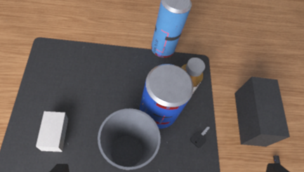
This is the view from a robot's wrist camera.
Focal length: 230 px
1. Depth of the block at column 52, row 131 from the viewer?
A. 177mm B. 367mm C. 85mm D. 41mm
B. 367mm
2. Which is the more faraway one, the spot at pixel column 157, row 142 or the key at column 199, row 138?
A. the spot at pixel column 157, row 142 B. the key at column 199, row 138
B. the key at column 199, row 138
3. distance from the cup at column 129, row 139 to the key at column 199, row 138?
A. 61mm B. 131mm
B. 131mm
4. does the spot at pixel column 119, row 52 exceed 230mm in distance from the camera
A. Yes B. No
A. Yes
